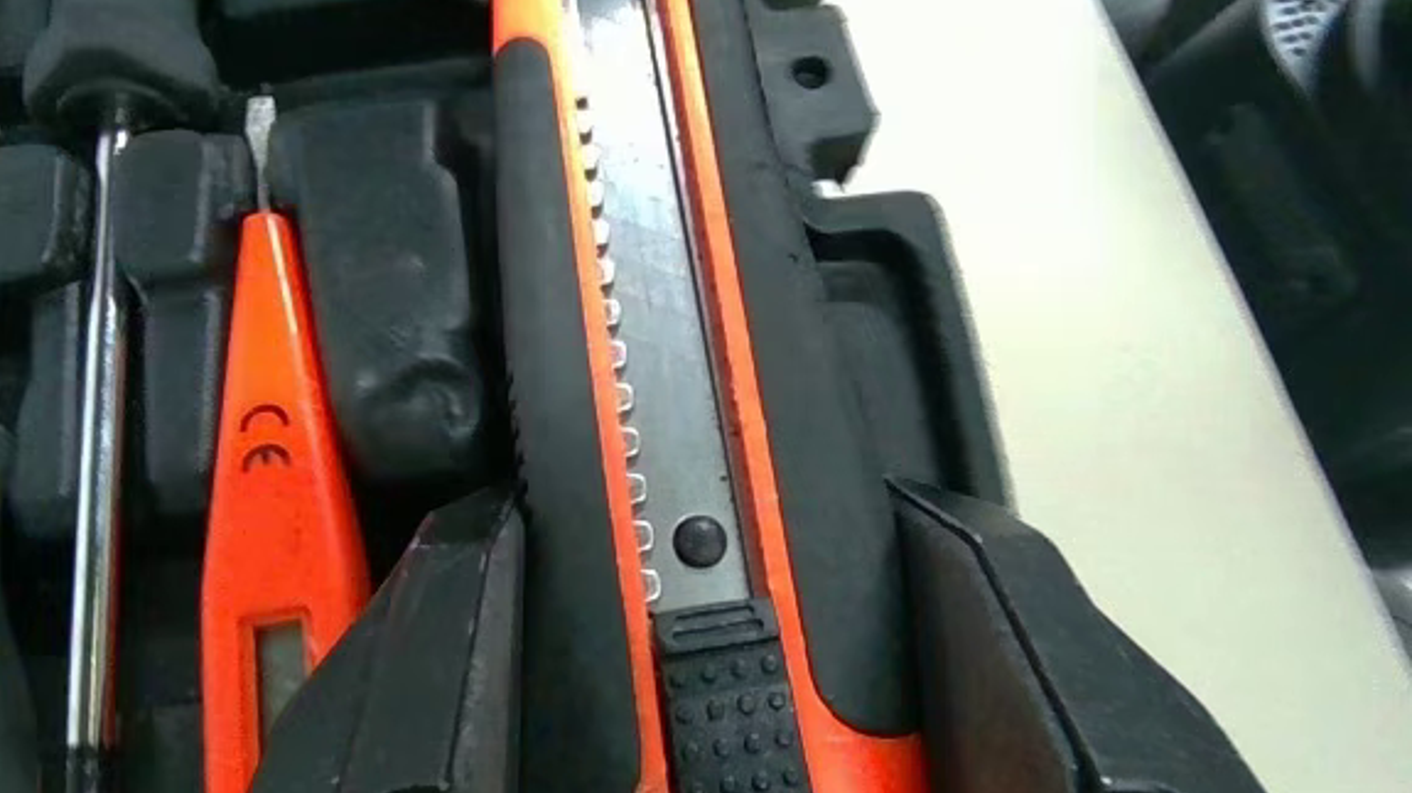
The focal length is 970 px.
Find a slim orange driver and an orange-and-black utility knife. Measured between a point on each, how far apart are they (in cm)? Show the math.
Slim orange driver: pixel (278, 531), depth ≈ 9.8 cm
Orange-and-black utility knife: pixel (651, 438), depth ≈ 9.9 cm
Offset across the image ≈ 3.9 cm
Depth offset = 9.9 - 9.8 = 0.1 cm
Straight-line distance = √(offset across the image² + depth offset²) = √(3.9² + 0.1²) = 3.9 cm
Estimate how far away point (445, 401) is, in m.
0.10
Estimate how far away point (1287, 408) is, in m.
0.12
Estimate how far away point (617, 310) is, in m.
0.10
